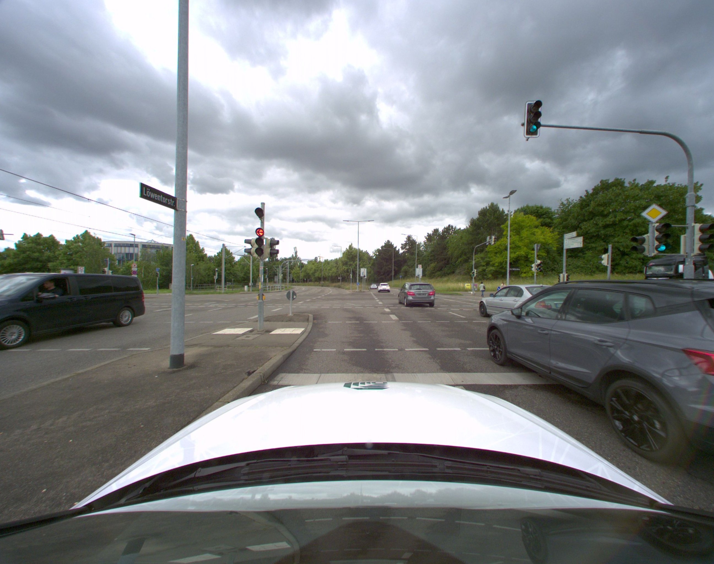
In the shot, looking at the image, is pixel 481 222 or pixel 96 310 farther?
pixel 481 222

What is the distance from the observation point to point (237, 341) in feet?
22.4

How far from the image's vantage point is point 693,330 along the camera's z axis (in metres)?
2.04

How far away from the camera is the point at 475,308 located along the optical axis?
14.8 metres

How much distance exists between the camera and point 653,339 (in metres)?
2.26

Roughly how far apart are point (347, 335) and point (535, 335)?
5138mm

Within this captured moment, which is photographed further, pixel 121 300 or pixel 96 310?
pixel 121 300

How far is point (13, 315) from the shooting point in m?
6.56

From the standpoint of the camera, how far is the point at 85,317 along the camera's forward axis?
8.16 metres

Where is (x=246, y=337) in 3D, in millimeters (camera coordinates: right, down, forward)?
(-3198, 1544, 7373)

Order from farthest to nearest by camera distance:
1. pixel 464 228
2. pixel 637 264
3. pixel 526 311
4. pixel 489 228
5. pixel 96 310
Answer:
pixel 464 228 > pixel 489 228 > pixel 637 264 > pixel 96 310 > pixel 526 311

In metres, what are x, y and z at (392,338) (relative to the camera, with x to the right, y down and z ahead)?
(0.82, 1.52, 7.10)

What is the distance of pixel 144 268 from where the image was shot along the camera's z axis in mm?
46740

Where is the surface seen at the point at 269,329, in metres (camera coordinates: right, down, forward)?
(-2.91, 1.52, 8.40)

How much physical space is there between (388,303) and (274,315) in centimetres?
930

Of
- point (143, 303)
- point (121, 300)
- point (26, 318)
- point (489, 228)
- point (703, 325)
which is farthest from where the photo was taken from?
point (489, 228)

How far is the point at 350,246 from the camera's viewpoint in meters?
63.2

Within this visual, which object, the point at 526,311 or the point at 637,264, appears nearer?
the point at 526,311

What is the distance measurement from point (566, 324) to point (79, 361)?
8.26m

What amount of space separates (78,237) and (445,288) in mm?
71777

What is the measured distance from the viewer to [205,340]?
275 inches

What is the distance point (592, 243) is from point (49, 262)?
100638mm

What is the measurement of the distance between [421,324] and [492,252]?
46.8 metres
